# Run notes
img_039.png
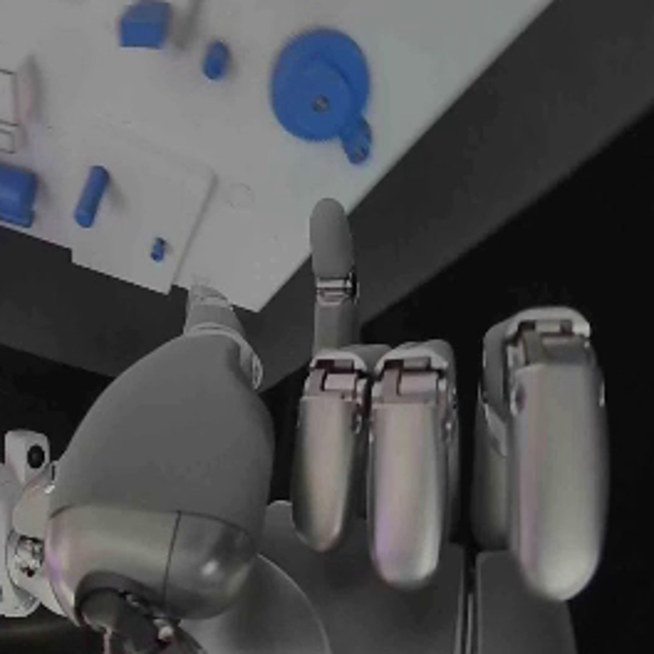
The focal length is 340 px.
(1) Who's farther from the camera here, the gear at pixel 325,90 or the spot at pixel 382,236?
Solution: the spot at pixel 382,236
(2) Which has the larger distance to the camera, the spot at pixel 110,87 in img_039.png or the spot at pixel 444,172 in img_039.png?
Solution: the spot at pixel 444,172 in img_039.png
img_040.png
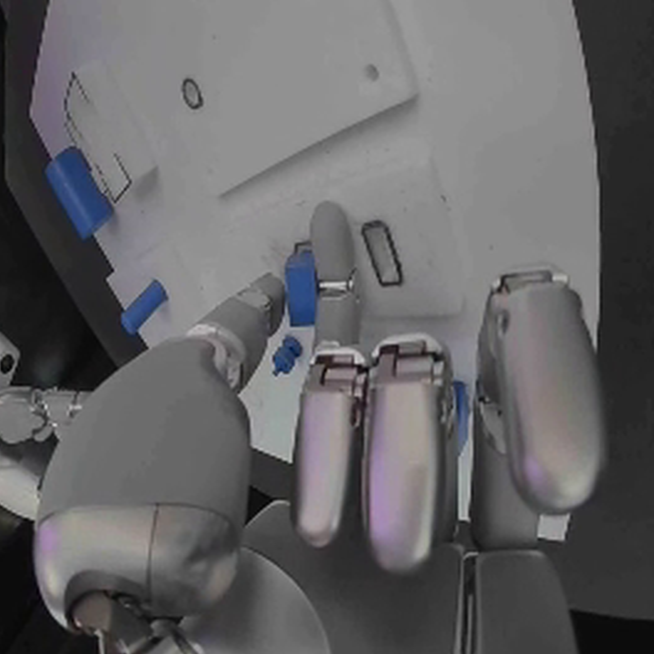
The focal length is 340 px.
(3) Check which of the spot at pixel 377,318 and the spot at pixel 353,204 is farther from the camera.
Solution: the spot at pixel 377,318
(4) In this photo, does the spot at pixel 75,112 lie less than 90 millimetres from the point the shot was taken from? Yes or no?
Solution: no
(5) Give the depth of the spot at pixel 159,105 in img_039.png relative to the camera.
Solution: 170 millimetres
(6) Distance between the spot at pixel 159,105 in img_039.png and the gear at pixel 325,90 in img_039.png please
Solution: 100 millimetres
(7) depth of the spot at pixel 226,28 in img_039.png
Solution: 142 millimetres
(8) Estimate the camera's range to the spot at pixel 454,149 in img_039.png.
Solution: 209 millimetres
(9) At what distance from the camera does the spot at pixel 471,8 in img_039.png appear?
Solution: 138 millimetres
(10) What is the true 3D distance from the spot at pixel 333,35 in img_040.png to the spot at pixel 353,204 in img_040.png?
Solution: 47 millimetres
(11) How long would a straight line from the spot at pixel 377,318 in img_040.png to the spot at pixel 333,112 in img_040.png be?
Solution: 75 millimetres
